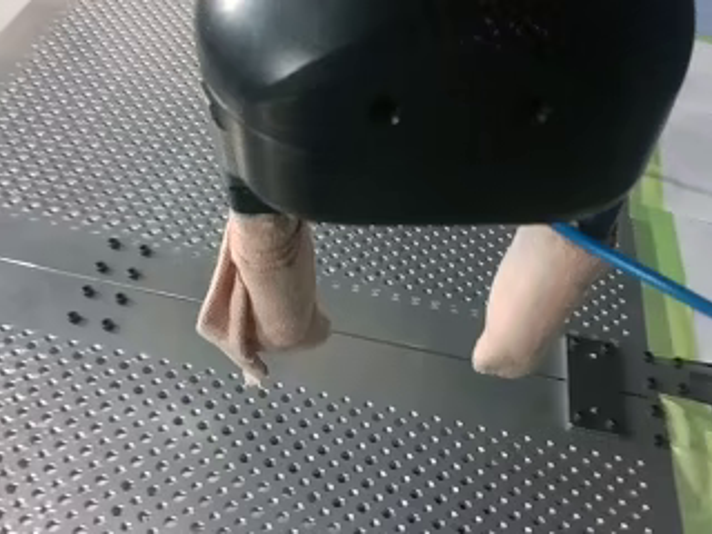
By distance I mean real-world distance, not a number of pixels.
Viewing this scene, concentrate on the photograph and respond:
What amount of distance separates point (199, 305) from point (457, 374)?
0.25 metres

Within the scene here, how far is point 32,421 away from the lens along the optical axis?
54.1cm

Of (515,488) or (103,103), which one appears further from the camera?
(103,103)

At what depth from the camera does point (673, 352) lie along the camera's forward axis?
658 mm

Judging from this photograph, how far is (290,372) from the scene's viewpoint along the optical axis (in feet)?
1.95

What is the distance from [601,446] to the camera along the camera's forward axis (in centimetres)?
58.4

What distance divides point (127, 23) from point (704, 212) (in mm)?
761

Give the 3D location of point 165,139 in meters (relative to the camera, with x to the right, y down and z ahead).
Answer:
(-0.214, -0.144, 0.771)

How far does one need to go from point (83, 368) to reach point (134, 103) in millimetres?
357

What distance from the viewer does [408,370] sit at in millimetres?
611

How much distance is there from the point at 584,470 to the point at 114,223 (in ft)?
1.63

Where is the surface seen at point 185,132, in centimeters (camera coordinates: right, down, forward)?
(-19.4, -15.3, 78.2)

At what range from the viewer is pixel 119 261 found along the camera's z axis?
65.1 cm

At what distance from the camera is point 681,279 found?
0.73 metres

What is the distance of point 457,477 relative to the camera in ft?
1.81

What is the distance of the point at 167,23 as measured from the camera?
35.85 inches

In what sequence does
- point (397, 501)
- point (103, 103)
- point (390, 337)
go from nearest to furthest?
point (397, 501)
point (390, 337)
point (103, 103)

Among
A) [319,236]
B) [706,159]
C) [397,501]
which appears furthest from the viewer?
[706,159]

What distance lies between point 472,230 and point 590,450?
264mm

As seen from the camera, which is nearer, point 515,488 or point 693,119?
point 515,488

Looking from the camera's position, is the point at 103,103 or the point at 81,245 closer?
the point at 81,245

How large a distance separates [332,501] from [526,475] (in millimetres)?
164

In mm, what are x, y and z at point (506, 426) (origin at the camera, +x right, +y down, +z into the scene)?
(132, 140, 587)
